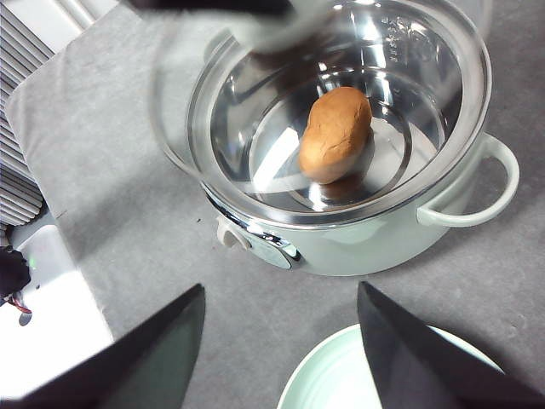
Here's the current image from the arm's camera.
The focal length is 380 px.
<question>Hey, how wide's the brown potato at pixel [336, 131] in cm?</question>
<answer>5.5 centimeters.</answer>
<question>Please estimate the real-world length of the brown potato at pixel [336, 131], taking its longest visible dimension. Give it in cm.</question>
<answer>8.8 centimeters.</answer>
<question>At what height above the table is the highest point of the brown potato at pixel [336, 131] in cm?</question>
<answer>10.5 centimeters.</answer>
